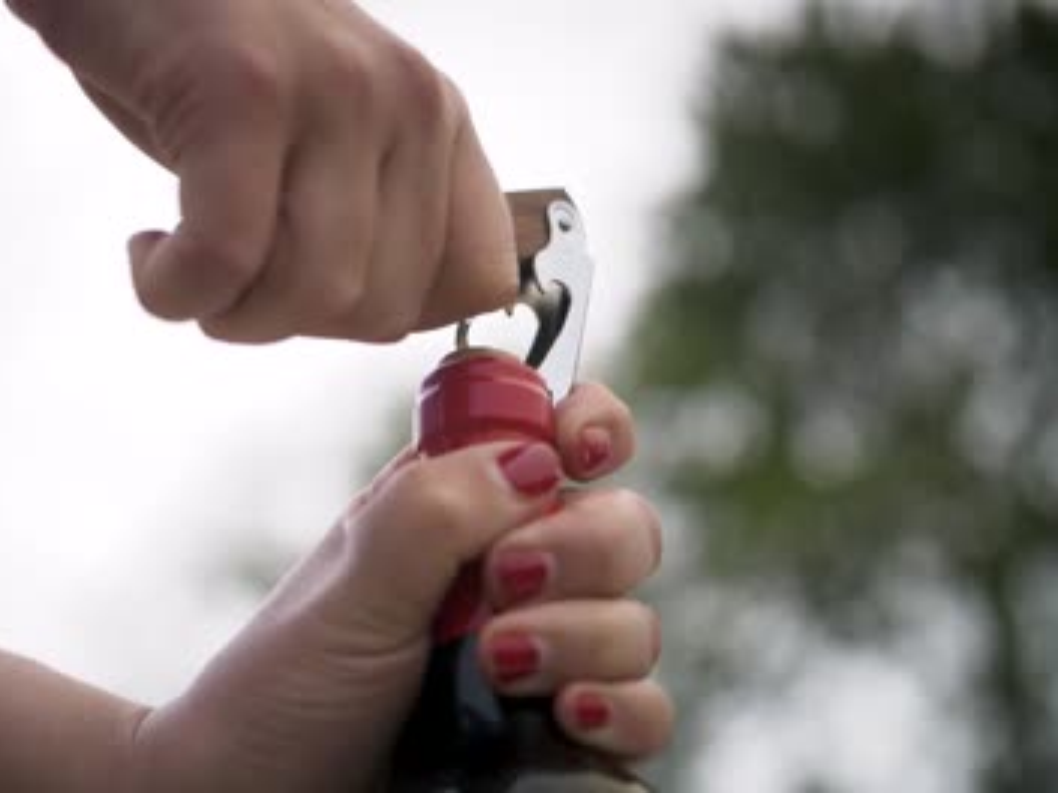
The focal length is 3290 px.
What is the maximum extent of the red foil capsule near 476,422?
=> 6.0 cm.
Width of the red foil capsule near 476,422 please.
=> 2.8 cm.
What distance separates the metal corkscrew lever near 551,289 from the red foil capsule near 476,422?
=> 4.6 cm.
